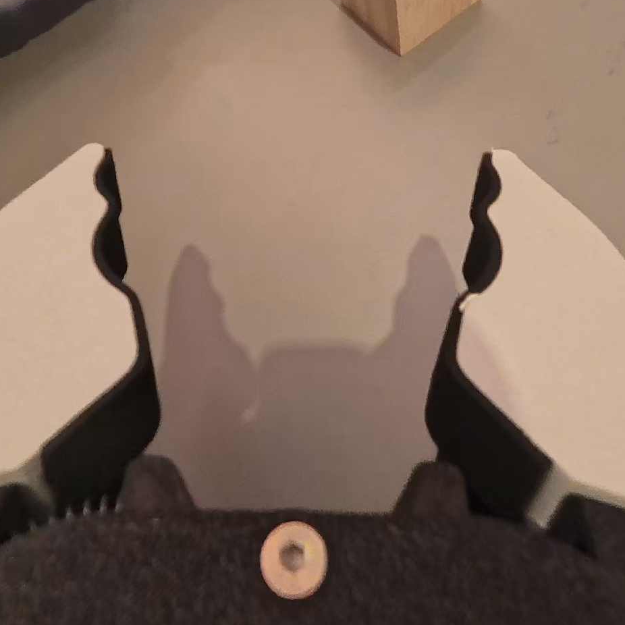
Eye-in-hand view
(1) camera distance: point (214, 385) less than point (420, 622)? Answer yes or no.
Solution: No
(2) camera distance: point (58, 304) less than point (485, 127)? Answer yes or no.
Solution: Yes
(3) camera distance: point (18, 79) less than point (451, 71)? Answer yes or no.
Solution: No
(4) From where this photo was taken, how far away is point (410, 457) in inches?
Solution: 8.4
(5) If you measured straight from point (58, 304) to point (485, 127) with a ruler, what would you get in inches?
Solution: 8.0
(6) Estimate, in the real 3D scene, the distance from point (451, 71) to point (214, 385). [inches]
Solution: 6.9
